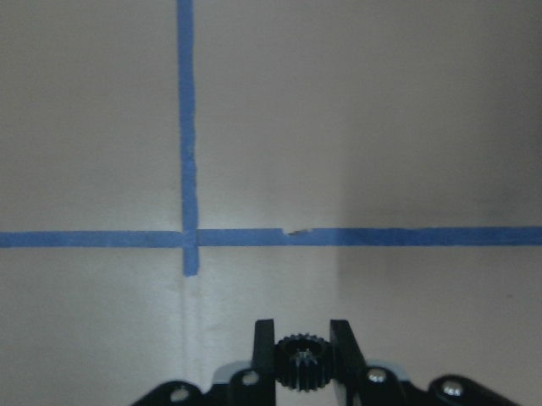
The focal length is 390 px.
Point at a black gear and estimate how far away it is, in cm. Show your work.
Pixel: (303, 355)
Opposite edges: (304, 334), (304, 390)
Size in the image = 390 - 334 = 56 px
Physical size ≈ 1.8 cm
Distance from the camera = focal length * physical size / size in the image = 390 * 1.8 / 56 = 12.5 cm
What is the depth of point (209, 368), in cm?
23.2
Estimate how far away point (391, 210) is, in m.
0.21
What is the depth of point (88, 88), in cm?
24.1
